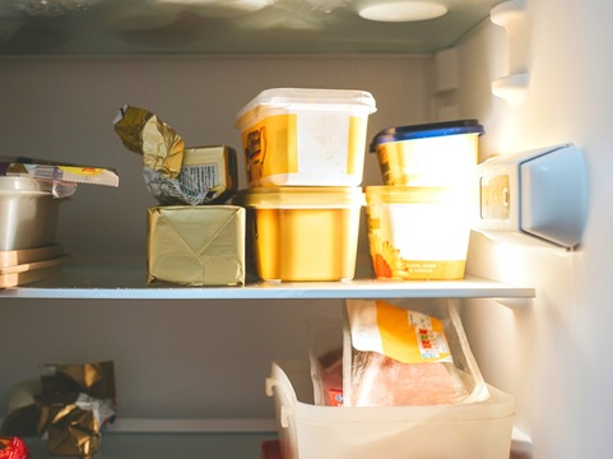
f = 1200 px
Prompt: What distance separates the stacked plastic tub at (305, 180) from the camera? Answer in a sentence.
Response: That's 1133 mm.

Prompt: What distance separates the point at (437, 355) from the camera? Answer in a sentence.
Response: That's 1133 mm.

Prompt: What distance separates the clear plastic container at (305, 137) from the camera? Answer in a sentence.
Response: That's 1135 mm.

Prompt: What distance separates the margarine tub lid at (311, 101) from the camera? Answer in a sentence.
Response: That's 1136 mm.

